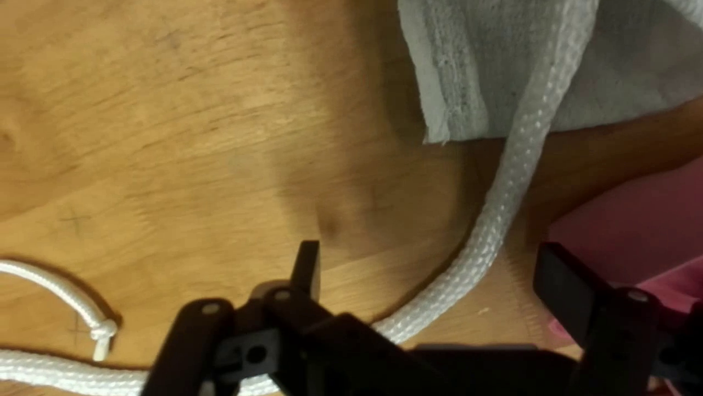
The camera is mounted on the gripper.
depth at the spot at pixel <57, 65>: 16.6cm
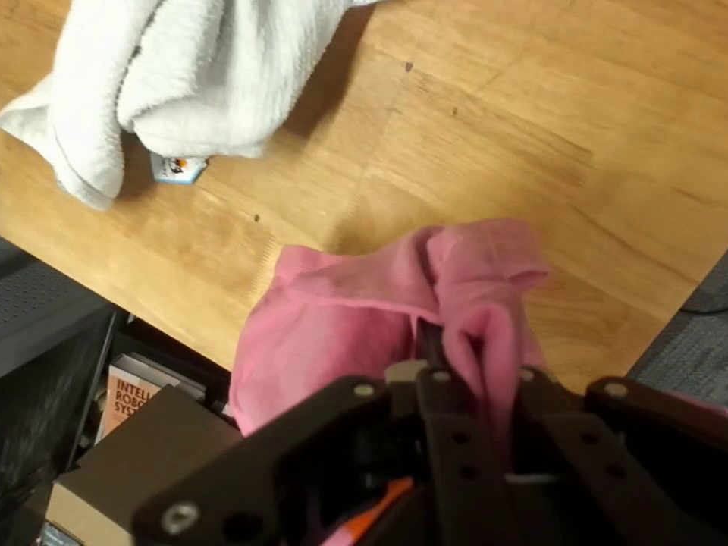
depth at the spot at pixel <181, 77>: 30.2cm
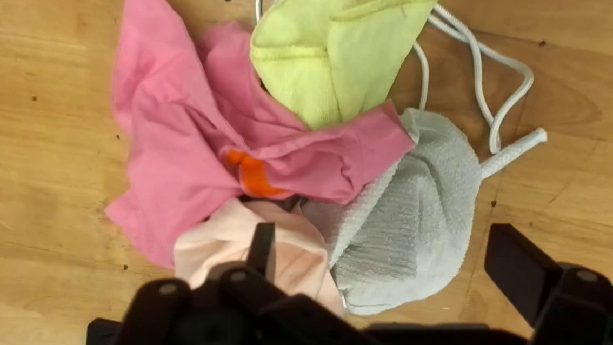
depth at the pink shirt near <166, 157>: 32.2cm
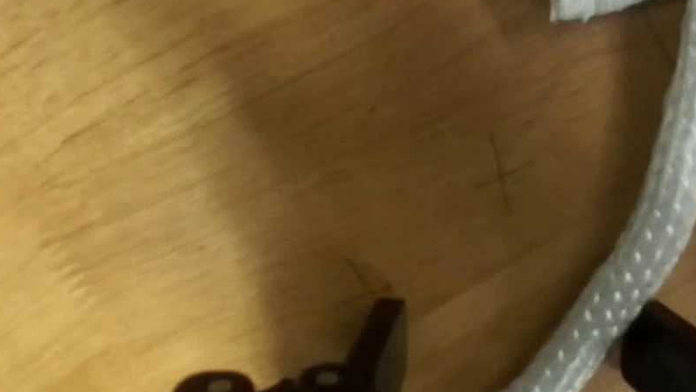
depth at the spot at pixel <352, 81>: 15.2cm
